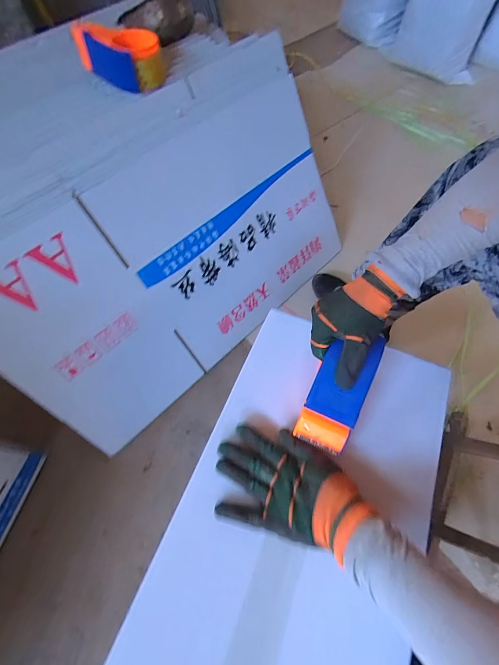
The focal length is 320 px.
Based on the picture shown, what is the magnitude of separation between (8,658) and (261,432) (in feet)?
1.980

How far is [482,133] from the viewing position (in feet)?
4.174

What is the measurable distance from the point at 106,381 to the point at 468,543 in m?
0.711

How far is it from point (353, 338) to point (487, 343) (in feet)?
2.105

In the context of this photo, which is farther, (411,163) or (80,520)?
(411,163)

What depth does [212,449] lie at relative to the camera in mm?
390

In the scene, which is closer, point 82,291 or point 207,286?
point 82,291

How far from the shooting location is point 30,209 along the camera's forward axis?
515 mm

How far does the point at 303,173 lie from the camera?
773mm

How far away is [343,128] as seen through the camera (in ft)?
4.182

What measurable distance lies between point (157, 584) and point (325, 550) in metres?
0.181

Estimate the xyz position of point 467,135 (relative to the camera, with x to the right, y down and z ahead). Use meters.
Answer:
(0.847, -0.767, 1.232)

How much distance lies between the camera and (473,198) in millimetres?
310

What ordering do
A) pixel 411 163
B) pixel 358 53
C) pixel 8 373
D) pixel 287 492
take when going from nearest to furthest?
pixel 287 492, pixel 8 373, pixel 411 163, pixel 358 53

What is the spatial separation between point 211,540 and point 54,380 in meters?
0.398

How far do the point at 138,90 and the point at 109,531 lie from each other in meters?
0.836

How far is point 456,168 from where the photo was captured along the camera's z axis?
438mm

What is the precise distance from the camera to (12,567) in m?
0.577

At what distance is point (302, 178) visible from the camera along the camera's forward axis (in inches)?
30.50

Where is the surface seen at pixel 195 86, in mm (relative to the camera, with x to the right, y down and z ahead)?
(-108, -492, 633)

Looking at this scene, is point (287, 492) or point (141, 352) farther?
point (141, 352)

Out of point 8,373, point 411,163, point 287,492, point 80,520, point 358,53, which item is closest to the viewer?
point 287,492

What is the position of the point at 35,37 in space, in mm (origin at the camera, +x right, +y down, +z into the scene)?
(-446, -615, 660)
